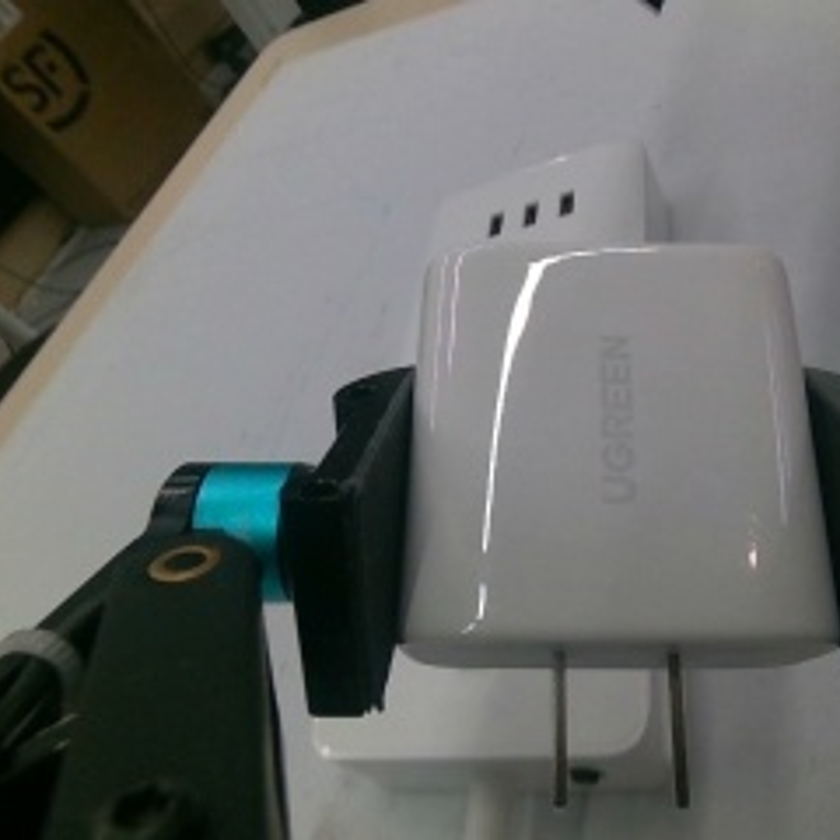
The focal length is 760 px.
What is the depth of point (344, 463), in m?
0.067
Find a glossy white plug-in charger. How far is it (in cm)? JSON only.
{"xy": [614, 526], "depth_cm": 7.3}
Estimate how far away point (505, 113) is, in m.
0.393
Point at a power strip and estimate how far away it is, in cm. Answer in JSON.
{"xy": [460, 733], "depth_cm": 17.0}
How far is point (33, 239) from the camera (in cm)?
239.1
